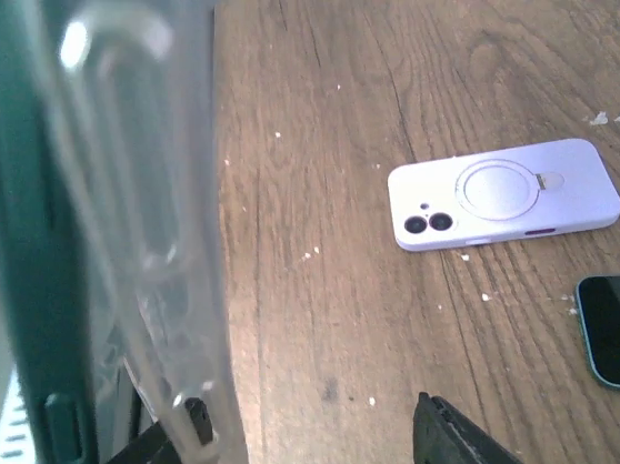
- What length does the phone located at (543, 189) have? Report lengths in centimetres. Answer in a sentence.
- It's 15.1 cm long.
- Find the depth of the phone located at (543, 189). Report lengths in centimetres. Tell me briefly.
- Around 30.5 cm.
